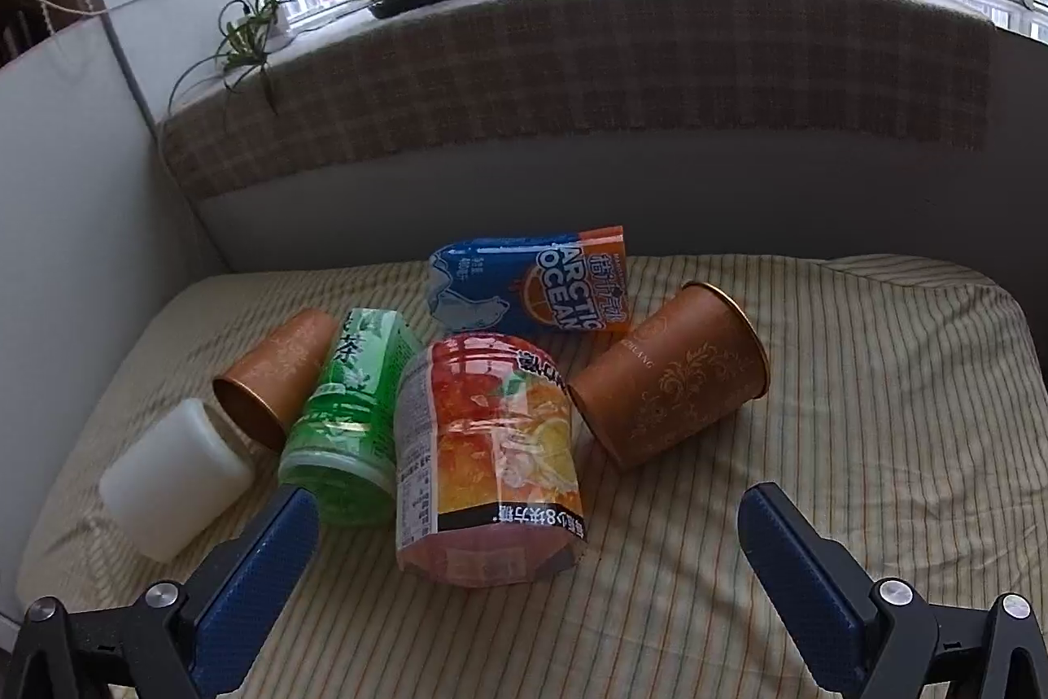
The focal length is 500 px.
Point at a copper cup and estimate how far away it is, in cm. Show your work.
Location: (694, 360)
Edge pixels: (585, 420), (751, 323)
Size in the image = sqrt((751 - 585)**2 + (420 - 323)**2) = 192 px
Actual size ~ 8.9 cm
Depth = focal length * actual size / size in the image = 500 * 8.9 / 192 = 23.2 cm
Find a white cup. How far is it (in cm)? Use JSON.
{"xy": [165, 489], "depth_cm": 23.2}
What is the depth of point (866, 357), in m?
0.25
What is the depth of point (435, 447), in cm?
18.8
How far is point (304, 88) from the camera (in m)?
0.42
